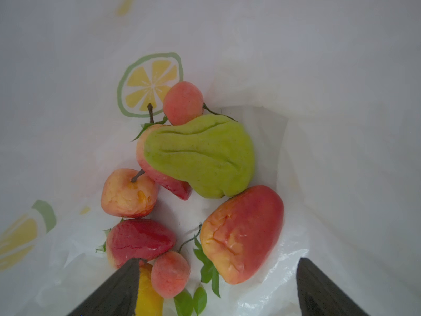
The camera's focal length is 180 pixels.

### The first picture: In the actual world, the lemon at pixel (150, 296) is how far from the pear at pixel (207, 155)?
Straight line: 0.132 meters.

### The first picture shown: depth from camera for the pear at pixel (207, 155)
Looks like 0.128 meters.

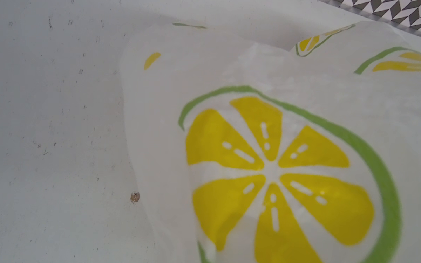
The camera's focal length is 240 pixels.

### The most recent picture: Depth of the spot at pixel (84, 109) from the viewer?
I'd estimate 0.291 meters.

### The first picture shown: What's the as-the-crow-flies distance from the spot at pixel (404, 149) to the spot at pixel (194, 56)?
It comes to 0.195 meters.

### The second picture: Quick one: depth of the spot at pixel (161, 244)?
I'd estimate 0.254 meters.

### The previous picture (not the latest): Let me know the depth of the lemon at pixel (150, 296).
The camera is 0.156 meters from the lemon at pixel (150, 296).

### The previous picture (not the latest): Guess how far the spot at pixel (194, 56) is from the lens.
Maybe 0.198 meters.

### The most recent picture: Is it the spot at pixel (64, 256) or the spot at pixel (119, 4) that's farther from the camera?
Looks like the spot at pixel (119, 4).

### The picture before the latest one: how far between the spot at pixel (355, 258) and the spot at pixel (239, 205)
Around 0.091 meters, point to point.

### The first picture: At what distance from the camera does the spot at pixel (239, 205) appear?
Close to 0.132 meters.

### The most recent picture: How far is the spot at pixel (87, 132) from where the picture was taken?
Maybe 0.282 meters.

